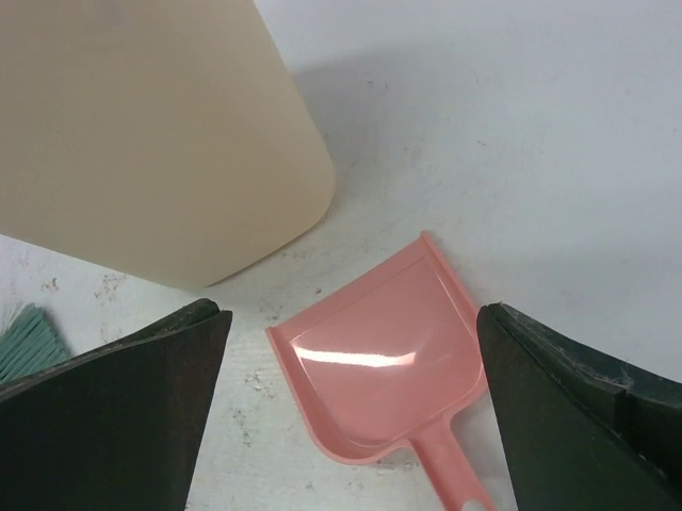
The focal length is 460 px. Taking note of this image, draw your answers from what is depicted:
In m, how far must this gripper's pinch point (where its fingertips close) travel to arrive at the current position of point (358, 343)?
0.203

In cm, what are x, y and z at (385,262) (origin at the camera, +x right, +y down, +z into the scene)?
(3.5, 0.5, 36.1)

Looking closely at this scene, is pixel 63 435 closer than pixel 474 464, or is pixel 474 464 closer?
pixel 63 435

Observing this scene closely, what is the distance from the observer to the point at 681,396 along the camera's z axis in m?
0.069

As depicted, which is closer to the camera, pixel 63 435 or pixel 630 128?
pixel 63 435

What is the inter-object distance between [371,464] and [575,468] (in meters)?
0.258

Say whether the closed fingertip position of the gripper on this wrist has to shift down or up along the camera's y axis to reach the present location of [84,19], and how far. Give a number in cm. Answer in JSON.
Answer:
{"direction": "up", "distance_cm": 10.0}

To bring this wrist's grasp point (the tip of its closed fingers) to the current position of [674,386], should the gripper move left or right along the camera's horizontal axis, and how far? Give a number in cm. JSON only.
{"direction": "right", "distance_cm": 5.4}

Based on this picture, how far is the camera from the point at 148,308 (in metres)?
0.411

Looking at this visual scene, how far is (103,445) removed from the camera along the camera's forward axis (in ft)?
0.267

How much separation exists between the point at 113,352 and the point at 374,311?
0.875 ft

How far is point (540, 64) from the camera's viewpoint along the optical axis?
0.378 metres

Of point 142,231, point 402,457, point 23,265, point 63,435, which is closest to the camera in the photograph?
point 63,435

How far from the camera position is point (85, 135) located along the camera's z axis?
204mm

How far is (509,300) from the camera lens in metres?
0.325

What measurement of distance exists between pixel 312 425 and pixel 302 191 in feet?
0.535

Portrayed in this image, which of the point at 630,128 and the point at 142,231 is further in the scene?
the point at 630,128

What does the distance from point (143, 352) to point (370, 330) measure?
260mm

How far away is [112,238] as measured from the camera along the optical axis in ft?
0.915

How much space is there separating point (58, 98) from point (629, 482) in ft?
0.704

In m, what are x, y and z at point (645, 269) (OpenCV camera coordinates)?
(0.208, 0.010, 0.305)

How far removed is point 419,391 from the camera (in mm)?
323

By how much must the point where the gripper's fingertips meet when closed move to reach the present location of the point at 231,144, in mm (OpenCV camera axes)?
(-62, -78, 102)

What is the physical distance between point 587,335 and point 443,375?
10.0 cm

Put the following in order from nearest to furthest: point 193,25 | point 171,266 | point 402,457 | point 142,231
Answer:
point 193,25
point 142,231
point 402,457
point 171,266

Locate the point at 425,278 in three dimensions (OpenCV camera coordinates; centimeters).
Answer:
(6.4, 1.7, 34.8)

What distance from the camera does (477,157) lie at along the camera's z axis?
1.206 feet
